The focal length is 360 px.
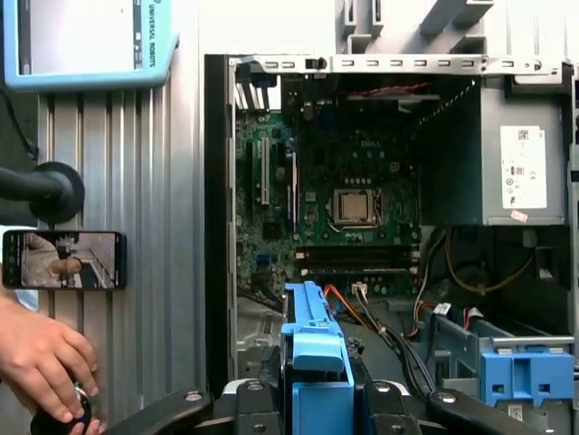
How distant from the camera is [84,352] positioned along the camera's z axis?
46.9 cm

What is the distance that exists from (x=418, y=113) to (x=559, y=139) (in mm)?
138

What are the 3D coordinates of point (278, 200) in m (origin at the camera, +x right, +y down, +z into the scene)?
(-0.015, -0.027, 0.472)

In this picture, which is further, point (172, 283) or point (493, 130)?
point (172, 283)

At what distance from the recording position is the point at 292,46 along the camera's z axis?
489 millimetres

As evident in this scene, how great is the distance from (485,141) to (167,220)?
388mm

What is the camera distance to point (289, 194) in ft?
1.323

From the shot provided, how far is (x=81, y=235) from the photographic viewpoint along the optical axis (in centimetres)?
47.1

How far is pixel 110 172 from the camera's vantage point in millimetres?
486

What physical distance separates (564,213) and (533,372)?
0.494 ft

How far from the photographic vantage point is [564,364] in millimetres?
323

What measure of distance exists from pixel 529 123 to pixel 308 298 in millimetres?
283

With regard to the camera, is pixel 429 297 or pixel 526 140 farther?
pixel 429 297

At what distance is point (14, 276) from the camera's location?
0.472 meters

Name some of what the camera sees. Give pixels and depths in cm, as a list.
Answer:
- blue-framed screen (82,37): 45.8 cm

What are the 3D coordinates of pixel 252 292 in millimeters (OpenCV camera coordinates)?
(-48, 91, 461)

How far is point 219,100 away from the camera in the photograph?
0.317 meters

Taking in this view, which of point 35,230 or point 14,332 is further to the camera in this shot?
point 35,230
